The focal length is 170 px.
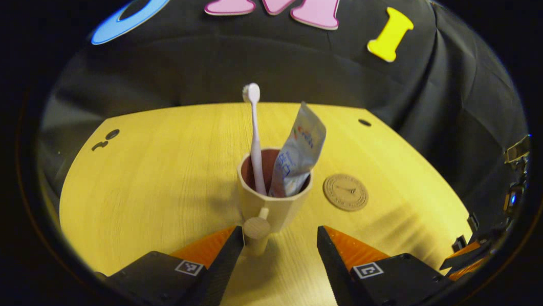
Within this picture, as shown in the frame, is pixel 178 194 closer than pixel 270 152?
No

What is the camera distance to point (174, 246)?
153 millimetres

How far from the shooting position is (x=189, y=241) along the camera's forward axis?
0.165 m

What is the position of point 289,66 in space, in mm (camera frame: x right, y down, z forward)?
(48, -284, 414)

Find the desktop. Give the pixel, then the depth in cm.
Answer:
[151, 183], 22.5 cm

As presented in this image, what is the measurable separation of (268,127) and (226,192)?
231 millimetres

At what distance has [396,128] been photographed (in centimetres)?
69.3

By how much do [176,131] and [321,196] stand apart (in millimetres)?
358

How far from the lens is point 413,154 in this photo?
0.391 m

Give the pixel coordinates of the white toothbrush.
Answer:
[255,138]

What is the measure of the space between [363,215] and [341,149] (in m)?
0.193

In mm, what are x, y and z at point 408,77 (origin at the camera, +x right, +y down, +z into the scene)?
(626, -415, 483)

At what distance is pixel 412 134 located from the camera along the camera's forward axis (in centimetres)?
60.7

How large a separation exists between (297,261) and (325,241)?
9.4 centimetres

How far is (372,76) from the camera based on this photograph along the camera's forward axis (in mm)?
477

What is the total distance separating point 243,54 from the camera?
352 millimetres

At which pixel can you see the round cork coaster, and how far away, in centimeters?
[345, 191], 26.3 centimeters

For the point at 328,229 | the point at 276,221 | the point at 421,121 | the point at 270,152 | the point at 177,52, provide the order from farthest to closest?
the point at 421,121, the point at 177,52, the point at 270,152, the point at 276,221, the point at 328,229

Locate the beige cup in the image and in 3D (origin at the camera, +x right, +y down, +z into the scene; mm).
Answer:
[274,206], at (2, 53, 137)

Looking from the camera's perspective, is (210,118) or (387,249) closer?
(387,249)

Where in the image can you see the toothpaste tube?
[298, 154]

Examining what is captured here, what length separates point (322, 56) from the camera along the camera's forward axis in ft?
1.302
